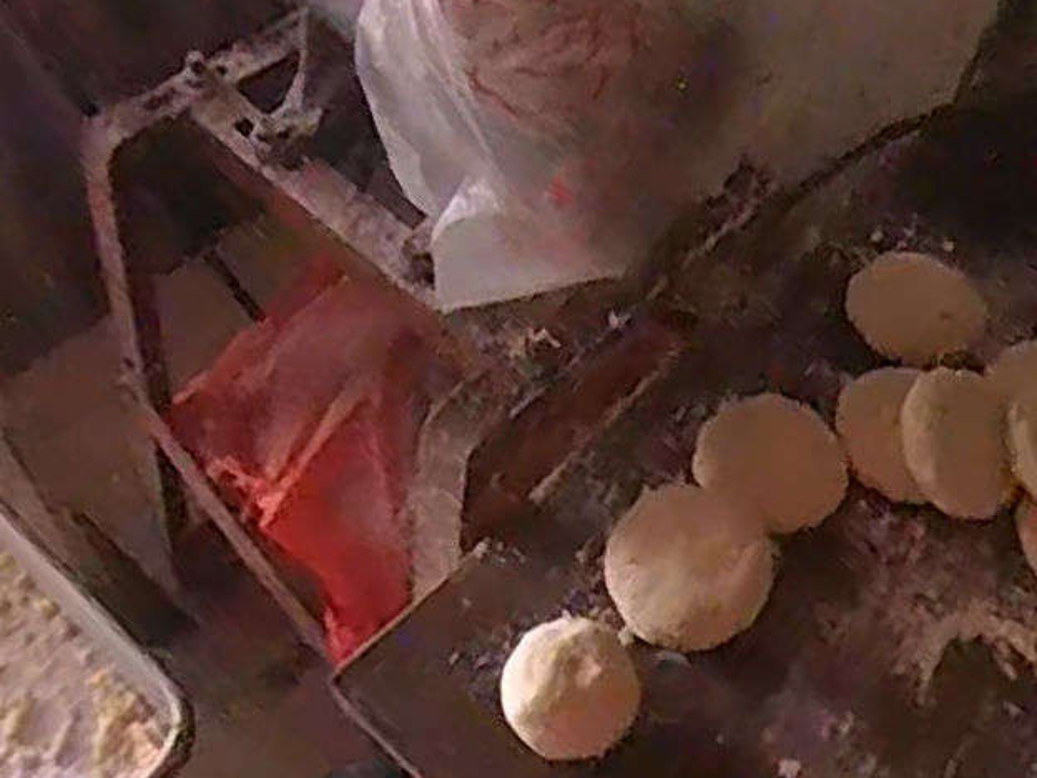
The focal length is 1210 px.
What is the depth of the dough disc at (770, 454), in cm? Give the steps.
Endpoints: (709, 418), (841, 503)
Real size ≈ 7.1 cm
Apparent size = √((841 - 709)² + (503 - 418)²) = 157 px
Distance from the camera = focal length × real size / apparent size = 1210 × 7.1 / 157 = 54.7 cm
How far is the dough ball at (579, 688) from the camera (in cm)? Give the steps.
Endpoints: (568, 615), (568, 763)
Real size ≈ 5.7 cm
Apparent size = 763 - 615 = 148 px
Distance from the camera = focal length × real size / apparent size = 1210 × 5.7 / 148 = 46.6 cm
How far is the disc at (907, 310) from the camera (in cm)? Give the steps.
Endpoints: (845, 309), (987, 309)
Real size ≈ 7.3 cm
Apparent size = 987 - 845 = 142 px
Distance from the camera = focal length × real size / apparent size = 1210 × 7.3 / 142 = 62.2 cm
